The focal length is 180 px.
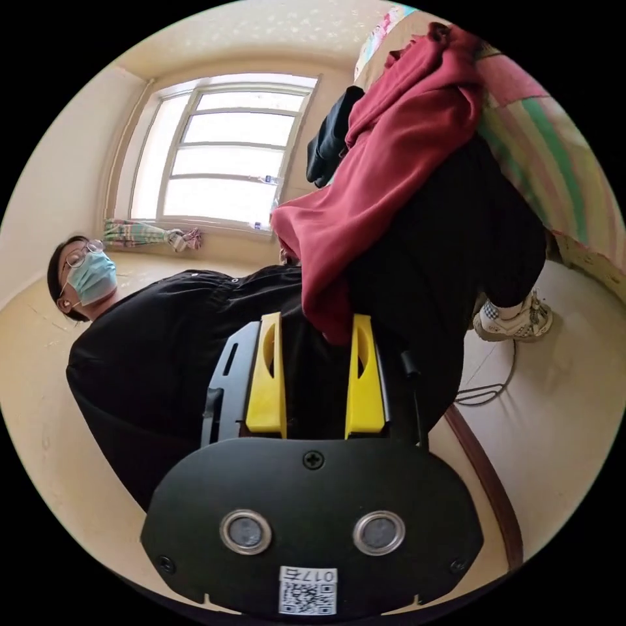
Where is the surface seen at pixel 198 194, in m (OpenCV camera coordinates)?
(-1.395, -1.530, 1.677)

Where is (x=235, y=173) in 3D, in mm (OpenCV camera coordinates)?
(-896, -1693, 1617)

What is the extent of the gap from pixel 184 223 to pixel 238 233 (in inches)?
29.83

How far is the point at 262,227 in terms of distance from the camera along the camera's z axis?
73.99 inches

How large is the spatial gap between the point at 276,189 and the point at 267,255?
76.4cm

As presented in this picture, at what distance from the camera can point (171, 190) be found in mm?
1573

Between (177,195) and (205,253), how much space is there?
3.120 ft

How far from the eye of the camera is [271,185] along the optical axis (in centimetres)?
171.1

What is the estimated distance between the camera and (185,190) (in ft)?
5.316

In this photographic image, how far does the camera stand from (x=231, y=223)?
6.119 ft

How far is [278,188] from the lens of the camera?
165.5 cm

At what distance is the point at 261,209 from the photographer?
1839 millimetres

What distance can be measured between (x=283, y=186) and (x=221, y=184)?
31.86 inches

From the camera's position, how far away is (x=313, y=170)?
0.843 metres

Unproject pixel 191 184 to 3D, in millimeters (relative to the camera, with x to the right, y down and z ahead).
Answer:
(-1497, -1665, 1598)

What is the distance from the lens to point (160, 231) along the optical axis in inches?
59.82
